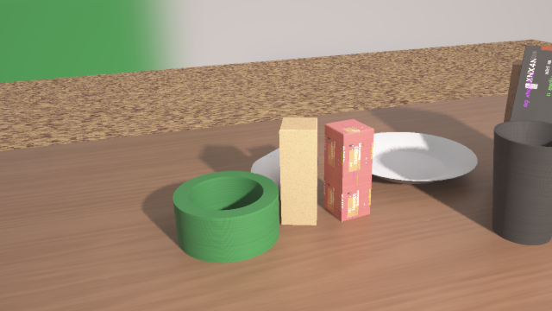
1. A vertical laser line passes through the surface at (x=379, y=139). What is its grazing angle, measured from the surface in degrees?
65 degrees
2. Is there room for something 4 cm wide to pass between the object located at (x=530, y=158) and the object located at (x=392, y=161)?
yes
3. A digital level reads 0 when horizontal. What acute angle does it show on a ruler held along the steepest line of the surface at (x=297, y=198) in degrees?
90 degrees
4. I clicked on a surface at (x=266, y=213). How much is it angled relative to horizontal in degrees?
90 degrees
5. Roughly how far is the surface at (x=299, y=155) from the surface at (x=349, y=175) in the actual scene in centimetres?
6 cm
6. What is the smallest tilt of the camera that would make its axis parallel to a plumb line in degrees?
68 degrees
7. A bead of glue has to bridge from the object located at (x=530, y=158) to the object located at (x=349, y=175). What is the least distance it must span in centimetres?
11 cm
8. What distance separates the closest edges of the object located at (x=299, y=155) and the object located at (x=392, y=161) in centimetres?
8 cm
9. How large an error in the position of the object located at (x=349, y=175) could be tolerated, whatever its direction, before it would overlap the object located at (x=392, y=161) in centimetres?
4 cm
